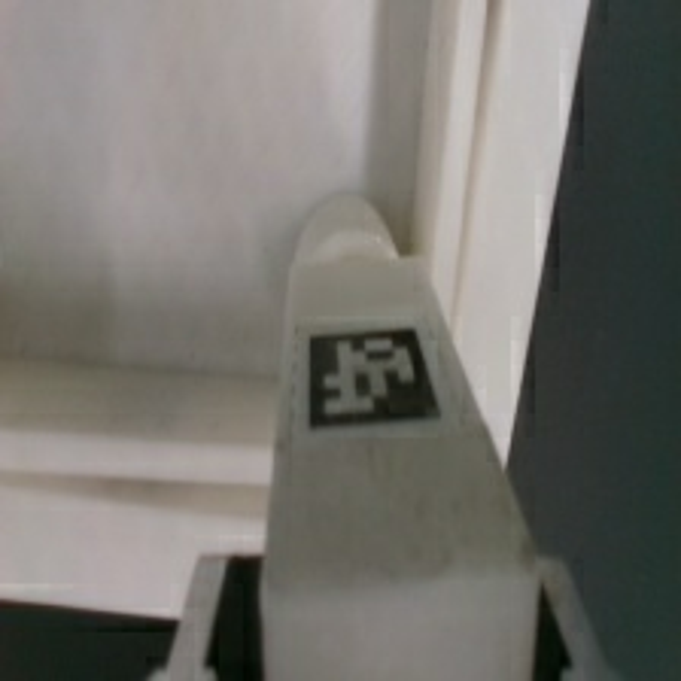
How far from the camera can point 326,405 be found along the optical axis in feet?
0.250

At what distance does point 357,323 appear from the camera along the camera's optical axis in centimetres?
9.4

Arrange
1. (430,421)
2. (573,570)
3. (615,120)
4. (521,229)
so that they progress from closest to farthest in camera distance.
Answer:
(430,421)
(521,229)
(615,120)
(573,570)

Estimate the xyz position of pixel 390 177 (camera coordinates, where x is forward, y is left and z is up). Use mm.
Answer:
(144, -14, 27)

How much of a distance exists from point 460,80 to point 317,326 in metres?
0.052

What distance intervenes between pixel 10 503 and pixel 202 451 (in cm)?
5.0

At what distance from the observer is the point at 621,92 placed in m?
0.147

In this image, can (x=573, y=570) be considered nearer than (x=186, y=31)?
No

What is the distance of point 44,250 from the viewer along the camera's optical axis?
13.9cm

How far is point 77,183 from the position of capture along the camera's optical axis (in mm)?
136

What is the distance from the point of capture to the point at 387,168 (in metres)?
0.143

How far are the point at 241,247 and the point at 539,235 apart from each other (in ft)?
0.274

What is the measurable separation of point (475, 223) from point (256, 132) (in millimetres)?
63

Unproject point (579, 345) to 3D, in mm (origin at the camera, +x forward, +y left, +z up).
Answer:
(164, -80, -2)

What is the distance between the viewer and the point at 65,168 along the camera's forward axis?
135 mm

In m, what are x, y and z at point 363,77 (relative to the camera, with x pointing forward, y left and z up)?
(0.137, -0.005, 0.041)

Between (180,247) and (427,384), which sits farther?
(180,247)

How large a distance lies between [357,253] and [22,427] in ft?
0.300

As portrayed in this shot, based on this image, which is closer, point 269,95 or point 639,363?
point 269,95

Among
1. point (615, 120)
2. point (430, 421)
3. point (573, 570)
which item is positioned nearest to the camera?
point (430, 421)

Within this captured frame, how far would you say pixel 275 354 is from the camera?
6.03 inches

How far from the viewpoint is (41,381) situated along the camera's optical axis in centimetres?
13.9

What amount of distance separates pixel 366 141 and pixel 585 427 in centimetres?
9.9
